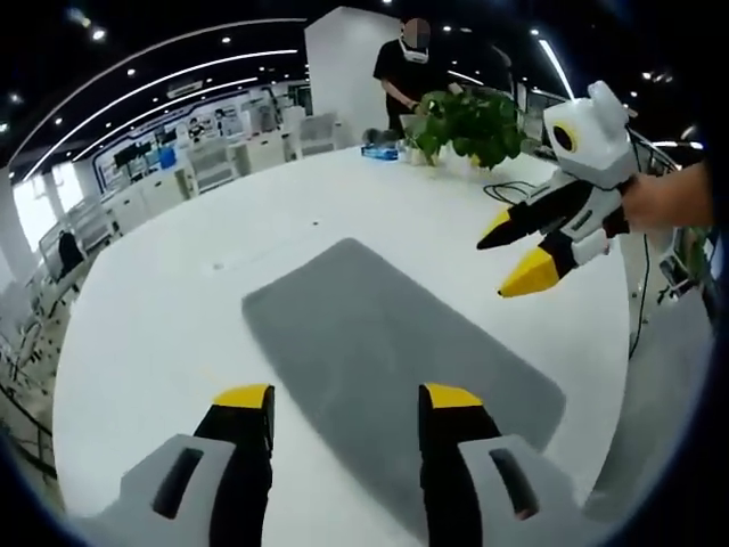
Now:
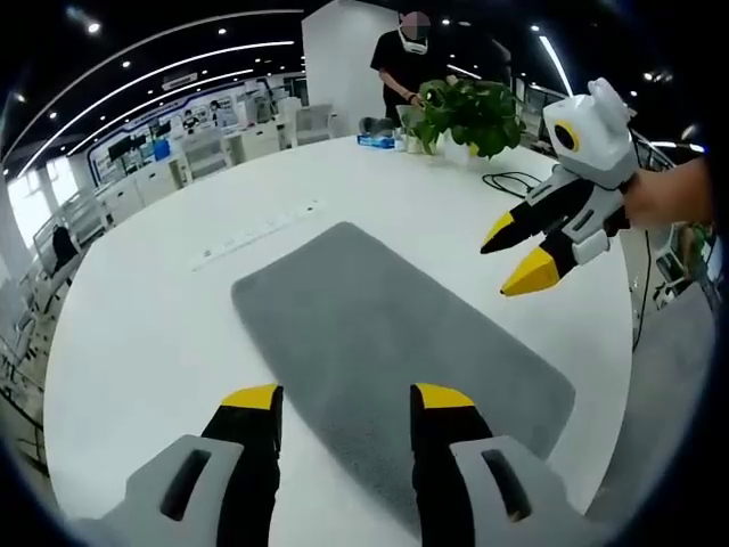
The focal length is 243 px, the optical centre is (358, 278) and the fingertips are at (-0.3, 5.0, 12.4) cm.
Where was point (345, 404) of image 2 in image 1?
[348, 409]
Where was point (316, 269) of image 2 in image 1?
[321, 284]
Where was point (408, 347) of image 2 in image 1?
[407, 356]
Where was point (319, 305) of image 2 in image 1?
[324, 319]
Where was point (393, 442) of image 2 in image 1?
[395, 444]
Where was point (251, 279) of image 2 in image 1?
[260, 293]
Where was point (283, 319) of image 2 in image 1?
[290, 331]
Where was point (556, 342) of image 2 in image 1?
[549, 350]
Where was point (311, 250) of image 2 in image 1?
[317, 265]
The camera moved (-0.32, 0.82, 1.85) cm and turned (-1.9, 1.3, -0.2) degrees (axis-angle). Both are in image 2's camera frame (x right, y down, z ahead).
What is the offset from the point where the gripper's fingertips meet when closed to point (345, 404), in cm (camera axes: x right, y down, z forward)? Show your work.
In image 1: (348, 409)
Lens distortion: small
Corrected for the turn = (348, 409) rotated by (1.9, -1.3, 0.2) degrees = (342, 399)
Parallax in y = 399 - 404 = -5 px, too small to triangulate
Estimated depth ≈ 17.7 cm
Right of the camera ≈ -1.1 cm
Down from the camera ≈ 10.2 cm
Offset = (right, down, depth) - fingertips = (-1.1, 10.2, 17.7) - (-0.3, 5.0, 12.4) = (-0.8, 5.2, 5.3) cm
Between the fingers? no
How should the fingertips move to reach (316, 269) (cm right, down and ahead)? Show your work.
In image 1: (321, 284)
Lens distortion: small
Corrected for the turn = (321, 284) rotated by (1.9, -1.3, 0.2) degrees = (315, 276)
Parallax in y = 276 - 269 = 7 px, too small to triangulate
Estimated depth ≈ 30.2 cm
Right of the camera ≈ -5.4 cm
Down from the camera ≈ -1.1 cm
Offset = (right, down, depth) - fingertips = (-5.4, -1.1, 30.2) - (-0.3, 5.0, 12.4) = (-5.1, -6.1, 17.8) cm
Between the fingers? no
